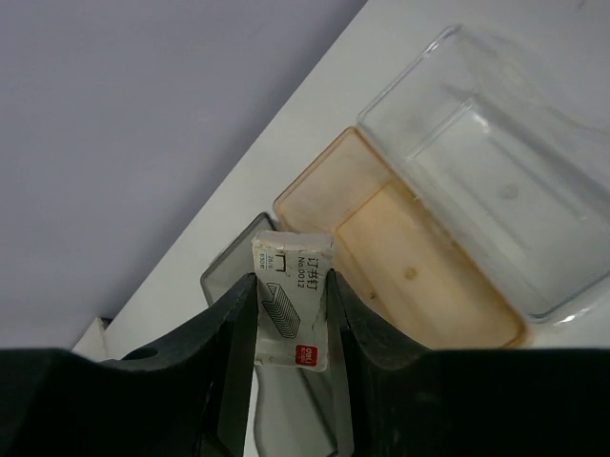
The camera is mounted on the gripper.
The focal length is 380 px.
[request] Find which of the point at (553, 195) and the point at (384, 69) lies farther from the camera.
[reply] The point at (384, 69).
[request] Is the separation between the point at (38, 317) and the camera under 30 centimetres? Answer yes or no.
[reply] No
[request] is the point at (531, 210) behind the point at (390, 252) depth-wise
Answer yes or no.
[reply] No
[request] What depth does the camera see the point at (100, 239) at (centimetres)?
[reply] I'd say 43.5 centimetres.
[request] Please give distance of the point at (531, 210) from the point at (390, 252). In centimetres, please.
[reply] Around 9.3 centimetres, point to point.
